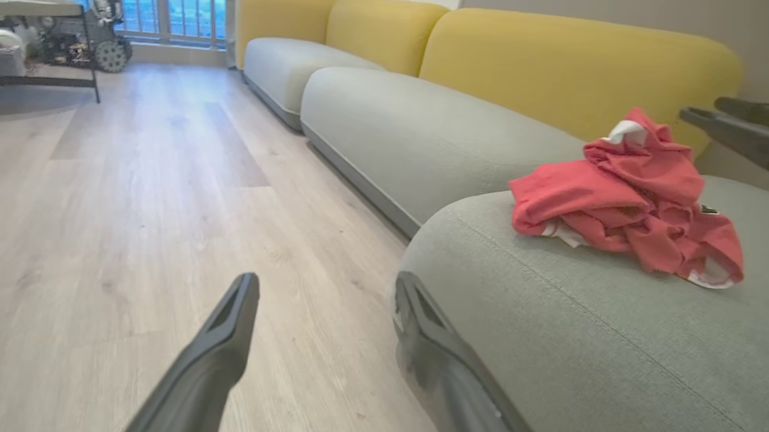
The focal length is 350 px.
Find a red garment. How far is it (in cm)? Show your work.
Location: (619, 196)
Edges: (619, 251), (658, 125)
Apparent span = √((658 − 619)² + (251 − 125)²) = 132 px
Real span ≈ 15.1 cm
Depth = focal length × real span / apparent span = 350 × 15.1 / 132 = 40.0 cm
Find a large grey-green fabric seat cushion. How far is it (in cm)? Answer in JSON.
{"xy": [635, 358], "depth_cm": 31.7}
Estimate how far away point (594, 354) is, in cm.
33.9
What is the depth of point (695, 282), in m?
0.374
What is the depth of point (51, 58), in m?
2.403
